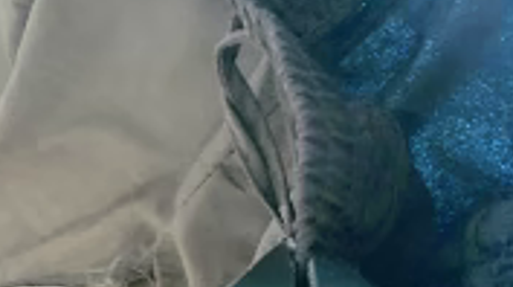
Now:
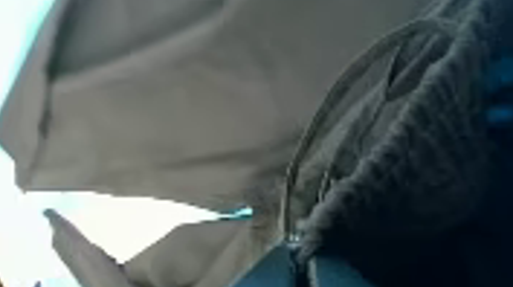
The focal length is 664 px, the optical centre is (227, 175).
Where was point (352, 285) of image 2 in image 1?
on the gripper
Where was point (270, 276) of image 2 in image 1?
on the gripper
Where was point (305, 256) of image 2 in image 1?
on the gripper
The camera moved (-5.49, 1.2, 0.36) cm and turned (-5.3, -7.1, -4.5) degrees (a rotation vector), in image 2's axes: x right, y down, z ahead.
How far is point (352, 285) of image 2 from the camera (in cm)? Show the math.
Same point in image 1: it moves with the camera, so can't triangulate
Depth by eye ≈ 13.2 cm
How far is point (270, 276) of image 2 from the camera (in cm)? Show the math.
Same point in image 1: it moves with the camera, so can't triangulate
Depth by eye ≈ 13.7 cm
